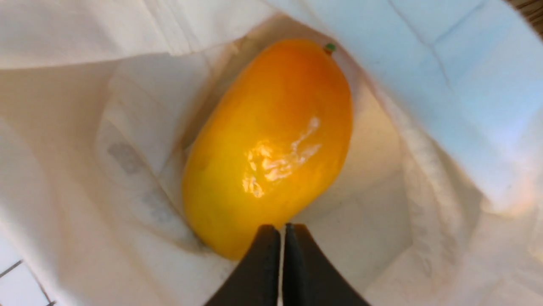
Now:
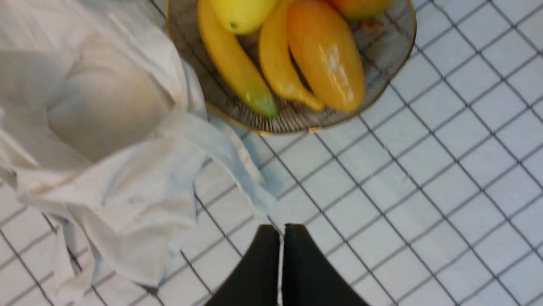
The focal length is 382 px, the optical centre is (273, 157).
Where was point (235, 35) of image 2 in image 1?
out of view
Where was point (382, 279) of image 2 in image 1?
out of view
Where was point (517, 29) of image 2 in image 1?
out of view
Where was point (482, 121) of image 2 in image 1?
out of view
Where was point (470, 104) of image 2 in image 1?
out of view
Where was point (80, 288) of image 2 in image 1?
out of view
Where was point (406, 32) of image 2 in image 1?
out of view
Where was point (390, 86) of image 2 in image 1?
out of view
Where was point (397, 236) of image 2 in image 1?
out of view
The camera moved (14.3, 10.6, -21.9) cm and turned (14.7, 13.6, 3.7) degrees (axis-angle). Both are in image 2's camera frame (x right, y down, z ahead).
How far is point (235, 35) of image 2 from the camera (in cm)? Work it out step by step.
Match in image 1: out of view, so can't triangulate
Depth by eye ≈ 37.8 cm
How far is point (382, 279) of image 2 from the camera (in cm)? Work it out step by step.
Match in image 1: out of view, so can't triangulate
Depth by eye ≈ 38.4 cm
